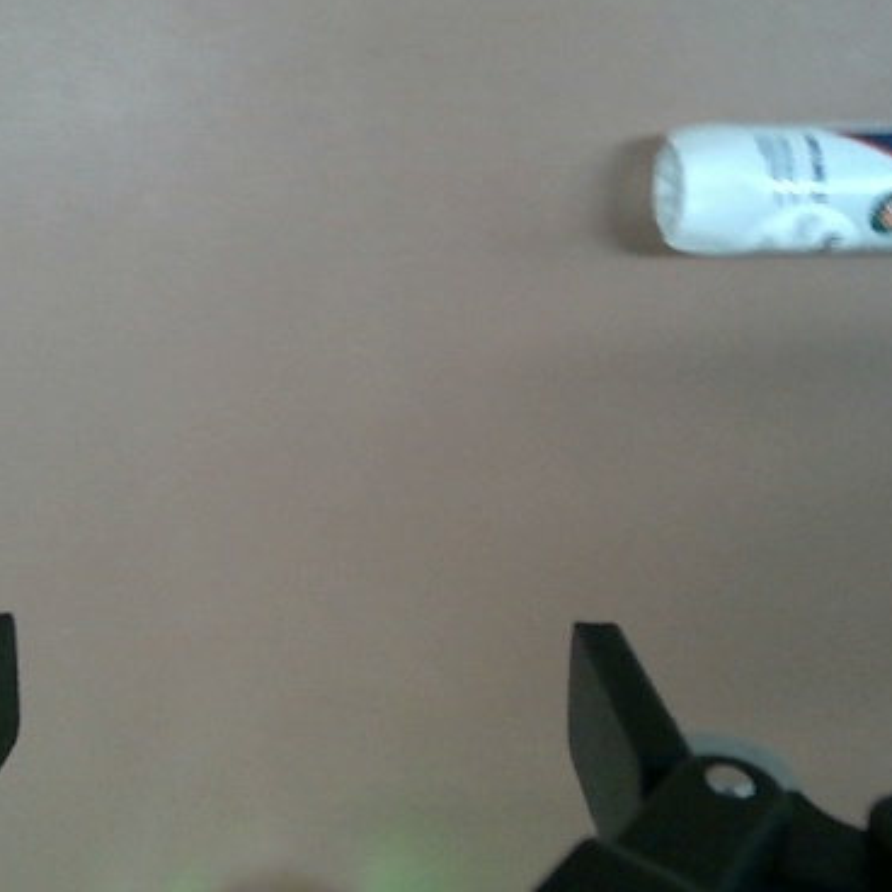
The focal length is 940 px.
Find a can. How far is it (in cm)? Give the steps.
Position in the image: (738, 187)
Edge pixels: (865, 129), (865, 250)
Size in the image = 250 - 129 = 121 px
True size ≈ 6.8 cm
Distance from the camera = focal length * true size / size in the image = 940 * 6.8 / 121 = 52.8 cm
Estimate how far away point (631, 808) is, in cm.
11.6
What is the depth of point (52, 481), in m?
0.639
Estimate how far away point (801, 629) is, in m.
0.643
